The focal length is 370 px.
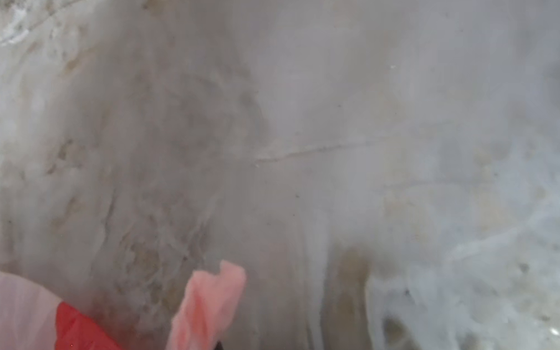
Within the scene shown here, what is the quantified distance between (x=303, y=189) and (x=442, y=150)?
0.036m

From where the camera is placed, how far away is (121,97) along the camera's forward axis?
120 mm

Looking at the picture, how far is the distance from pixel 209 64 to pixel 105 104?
0.041 meters

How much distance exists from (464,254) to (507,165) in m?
0.022

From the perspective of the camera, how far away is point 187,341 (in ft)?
0.280

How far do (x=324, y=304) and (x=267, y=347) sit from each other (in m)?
0.020

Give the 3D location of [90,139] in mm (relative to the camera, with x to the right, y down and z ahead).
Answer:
(-68, -12, 122)

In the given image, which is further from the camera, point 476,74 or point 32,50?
point 32,50

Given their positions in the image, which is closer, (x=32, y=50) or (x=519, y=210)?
(x=519, y=210)

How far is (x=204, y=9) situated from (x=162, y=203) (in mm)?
61

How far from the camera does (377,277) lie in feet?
0.351

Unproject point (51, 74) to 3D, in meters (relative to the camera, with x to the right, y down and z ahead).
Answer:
(-0.087, -0.036, 0.125)

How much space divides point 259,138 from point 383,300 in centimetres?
5.2

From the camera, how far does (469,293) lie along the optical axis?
10.4cm

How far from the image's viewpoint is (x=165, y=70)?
4.62 inches

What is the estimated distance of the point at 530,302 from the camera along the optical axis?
0.333 feet

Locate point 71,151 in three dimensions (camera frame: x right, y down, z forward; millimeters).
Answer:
(-76, -8, 123)

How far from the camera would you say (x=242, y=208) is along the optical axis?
0.113 meters

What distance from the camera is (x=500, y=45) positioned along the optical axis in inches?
4.03

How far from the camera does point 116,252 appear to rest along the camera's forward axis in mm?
120
